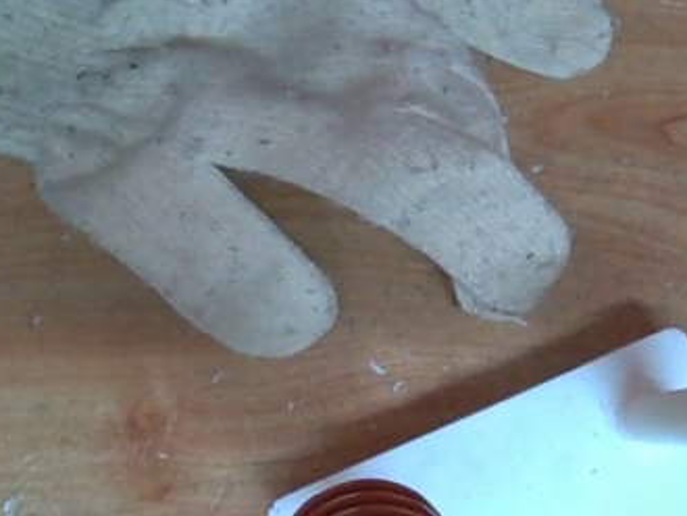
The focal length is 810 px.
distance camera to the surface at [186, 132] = 0.20 m
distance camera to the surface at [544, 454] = 0.20 m
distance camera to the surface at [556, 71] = 0.24 m
